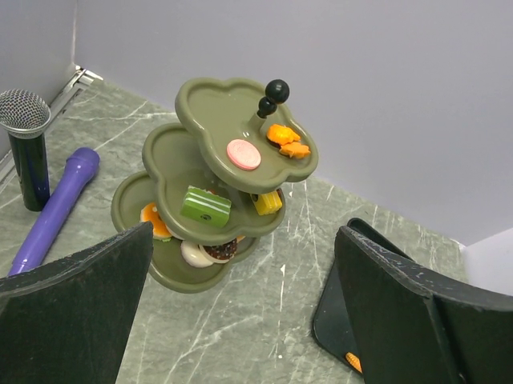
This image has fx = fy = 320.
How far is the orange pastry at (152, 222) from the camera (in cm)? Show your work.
Actual size ≈ 6.4 cm
Edge pixels: (145, 207), (162, 240)
Size in the image = √((162 − 145)² + (240 − 207)²) = 37 px
Distance = focal length × actual size / size in the image = 320 × 6.4 / 37 = 55.4 cm
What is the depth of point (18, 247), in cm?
45.4
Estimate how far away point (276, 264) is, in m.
0.636
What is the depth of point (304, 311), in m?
0.608
